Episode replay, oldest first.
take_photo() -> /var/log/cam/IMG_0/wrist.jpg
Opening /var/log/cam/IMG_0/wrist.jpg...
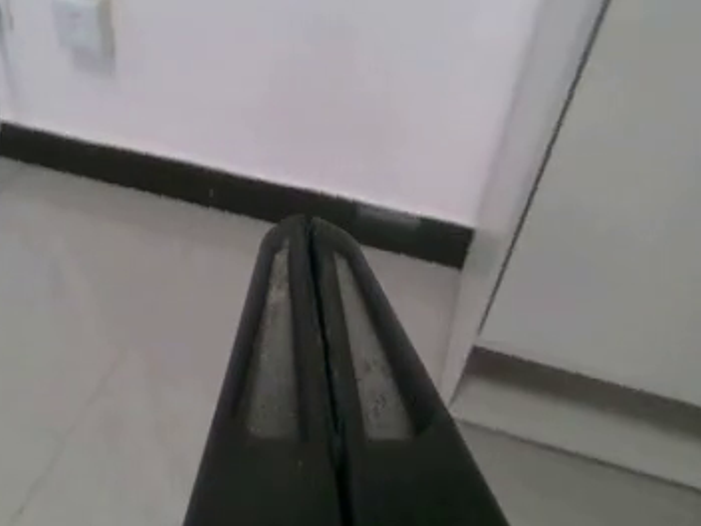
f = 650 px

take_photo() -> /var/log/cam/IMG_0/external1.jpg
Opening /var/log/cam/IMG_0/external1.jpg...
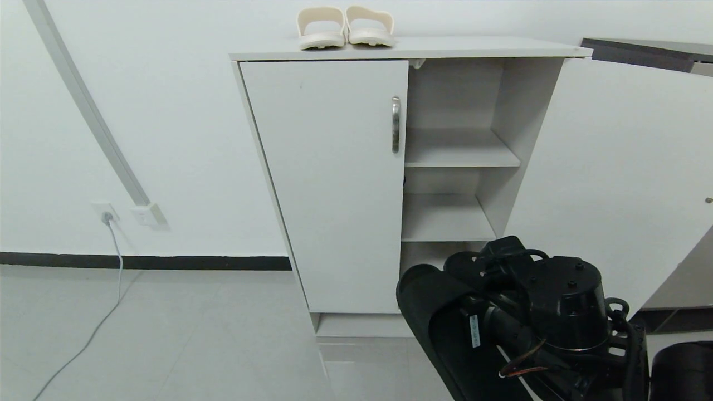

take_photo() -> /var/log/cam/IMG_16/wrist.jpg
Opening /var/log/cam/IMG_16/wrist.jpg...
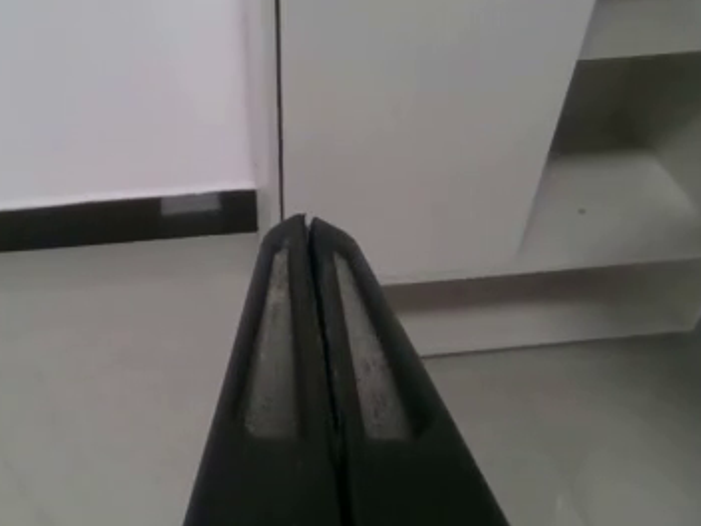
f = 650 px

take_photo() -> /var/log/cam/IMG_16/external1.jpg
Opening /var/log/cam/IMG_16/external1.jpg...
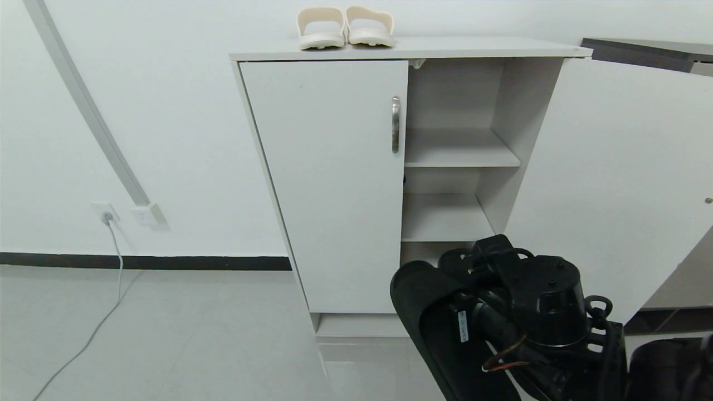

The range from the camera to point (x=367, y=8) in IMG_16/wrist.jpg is 432 millimeters.
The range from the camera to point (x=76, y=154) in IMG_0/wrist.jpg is 822 millimeters.
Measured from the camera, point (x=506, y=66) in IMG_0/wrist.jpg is 668 millimeters away.
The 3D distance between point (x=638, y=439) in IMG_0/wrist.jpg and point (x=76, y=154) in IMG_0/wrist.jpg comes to 728 millimeters.
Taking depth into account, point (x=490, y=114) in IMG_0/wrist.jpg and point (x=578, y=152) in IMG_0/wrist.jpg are 259 millimeters apart.
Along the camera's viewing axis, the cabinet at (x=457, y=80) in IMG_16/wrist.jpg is 483 millimeters out.
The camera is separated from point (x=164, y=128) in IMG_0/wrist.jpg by 783 millimeters.
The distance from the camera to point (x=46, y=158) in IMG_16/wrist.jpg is 685 millimeters.
